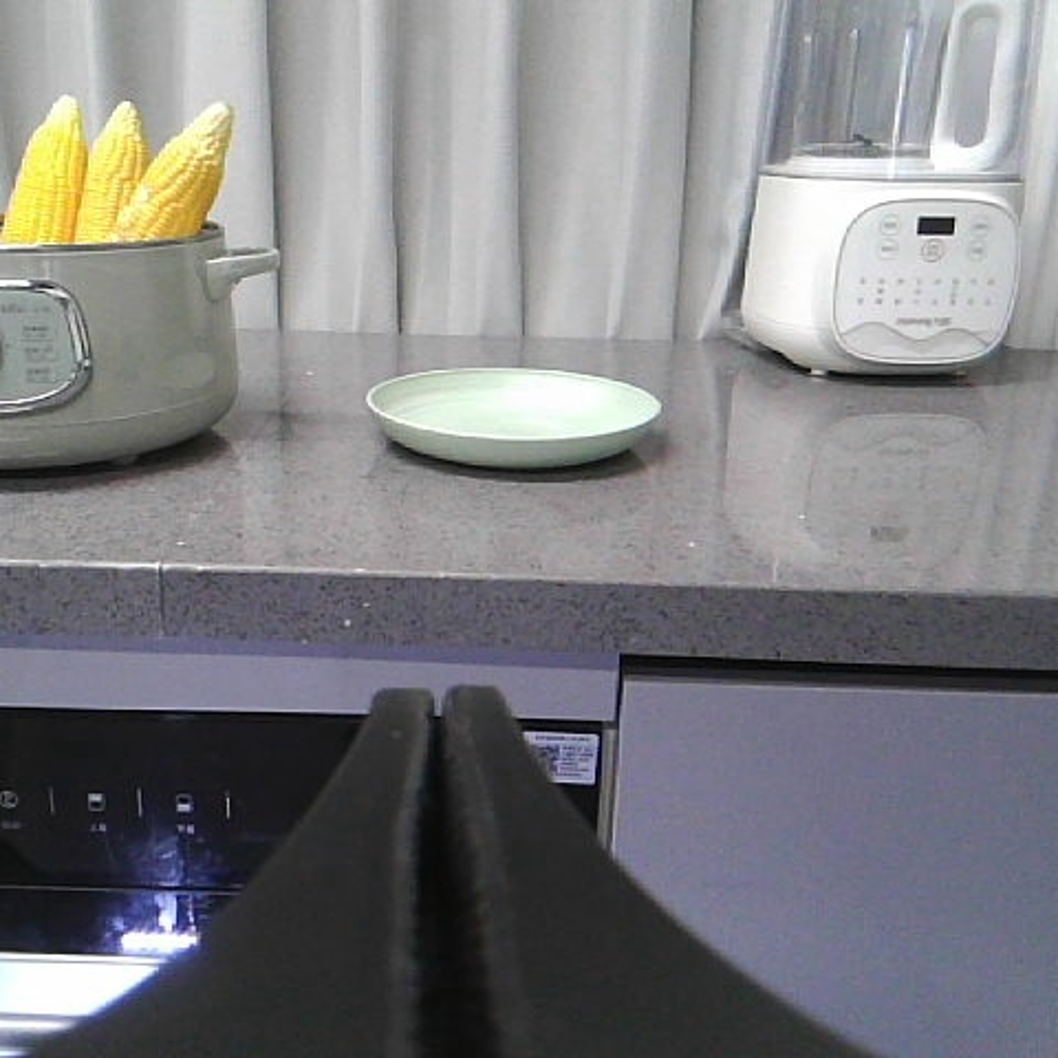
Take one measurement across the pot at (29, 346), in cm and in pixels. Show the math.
Real span: about 12.2 cm
Edges: (29, 247), (29, 466)
Span in the image = 466 - 247 = 219 px
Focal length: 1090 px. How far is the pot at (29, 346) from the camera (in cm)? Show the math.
Distance = focal length * real span / span in the image = 1090 * 12.2 / 219 = 60.7 cm
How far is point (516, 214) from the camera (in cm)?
108.3
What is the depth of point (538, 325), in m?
1.13
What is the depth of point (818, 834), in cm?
57.3
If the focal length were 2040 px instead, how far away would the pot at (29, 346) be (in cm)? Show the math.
Distance = focal length * real span / span in the image = 2040 * 12.2 / 219 = 113.6 cm
